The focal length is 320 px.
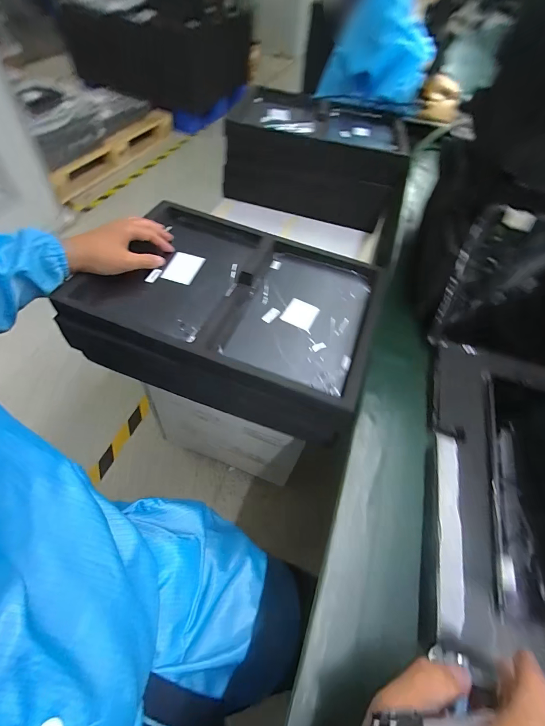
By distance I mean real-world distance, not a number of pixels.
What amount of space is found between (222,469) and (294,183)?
2.925 ft

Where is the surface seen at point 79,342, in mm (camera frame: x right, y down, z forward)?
(-297, -31, 497)

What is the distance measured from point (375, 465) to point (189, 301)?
0.34 metres

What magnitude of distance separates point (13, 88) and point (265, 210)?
143.0 centimetres

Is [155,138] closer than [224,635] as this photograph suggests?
No

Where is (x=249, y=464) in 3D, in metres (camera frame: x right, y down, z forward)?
(-0.070, 0.307, 0.974)

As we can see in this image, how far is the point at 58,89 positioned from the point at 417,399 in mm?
2115

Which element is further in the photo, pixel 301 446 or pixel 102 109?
pixel 102 109

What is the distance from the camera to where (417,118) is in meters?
0.88

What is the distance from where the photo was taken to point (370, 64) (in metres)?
0.93

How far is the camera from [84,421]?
43.60 inches

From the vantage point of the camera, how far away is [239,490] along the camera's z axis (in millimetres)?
1062

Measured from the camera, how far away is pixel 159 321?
1.492 ft

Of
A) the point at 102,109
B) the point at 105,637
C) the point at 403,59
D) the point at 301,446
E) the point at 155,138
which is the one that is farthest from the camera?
the point at 155,138

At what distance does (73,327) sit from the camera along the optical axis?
0.46m

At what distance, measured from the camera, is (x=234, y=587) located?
17.10 inches

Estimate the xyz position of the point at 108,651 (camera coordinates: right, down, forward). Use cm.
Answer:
(-13.7, 24.1, 27.0)

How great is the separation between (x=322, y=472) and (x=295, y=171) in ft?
2.76

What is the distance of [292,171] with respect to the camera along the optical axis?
824mm

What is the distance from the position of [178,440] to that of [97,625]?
2.470ft

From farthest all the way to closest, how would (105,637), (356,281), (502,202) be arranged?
(356,281), (502,202), (105,637)

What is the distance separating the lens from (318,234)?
92.1 centimetres

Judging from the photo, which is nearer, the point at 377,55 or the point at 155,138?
the point at 377,55
